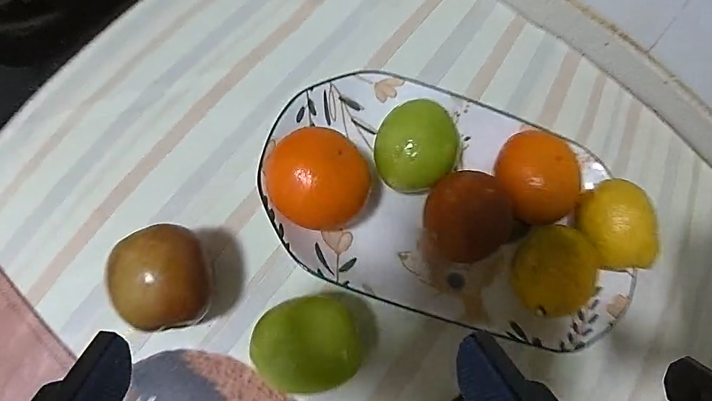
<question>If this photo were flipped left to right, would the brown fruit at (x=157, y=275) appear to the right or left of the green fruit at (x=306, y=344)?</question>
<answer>right</answer>
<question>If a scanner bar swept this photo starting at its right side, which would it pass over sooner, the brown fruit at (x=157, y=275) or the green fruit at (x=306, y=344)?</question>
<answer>the green fruit</answer>
